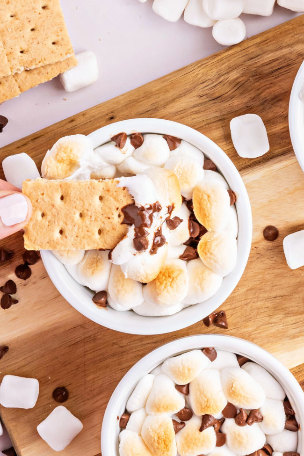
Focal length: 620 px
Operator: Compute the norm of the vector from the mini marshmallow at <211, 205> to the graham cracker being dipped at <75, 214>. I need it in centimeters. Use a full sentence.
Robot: The 3D distance between the mini marshmallow at <211, 205> and the graham cracker being dipped at <75, 214> comes to 6.2 centimeters.
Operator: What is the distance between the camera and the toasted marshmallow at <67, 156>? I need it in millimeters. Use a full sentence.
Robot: Relative to the camera, the toasted marshmallow at <67, 156> sits at a depth of 285 millimeters.
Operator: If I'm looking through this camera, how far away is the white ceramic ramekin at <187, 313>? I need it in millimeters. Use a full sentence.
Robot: The estimated depth of the white ceramic ramekin at <187, 313> from the camera is 295 millimeters.
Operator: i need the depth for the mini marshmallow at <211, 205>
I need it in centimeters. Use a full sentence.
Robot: The camera is separated from the mini marshmallow at <211, 205> by 28.8 centimeters.
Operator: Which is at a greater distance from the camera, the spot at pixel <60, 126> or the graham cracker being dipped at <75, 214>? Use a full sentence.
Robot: Seen from the camera, of the spot at pixel <60, 126> and the graham cracker being dipped at <75, 214> the further one is the spot at pixel <60, 126>.
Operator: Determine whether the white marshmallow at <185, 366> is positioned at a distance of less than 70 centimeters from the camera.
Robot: yes
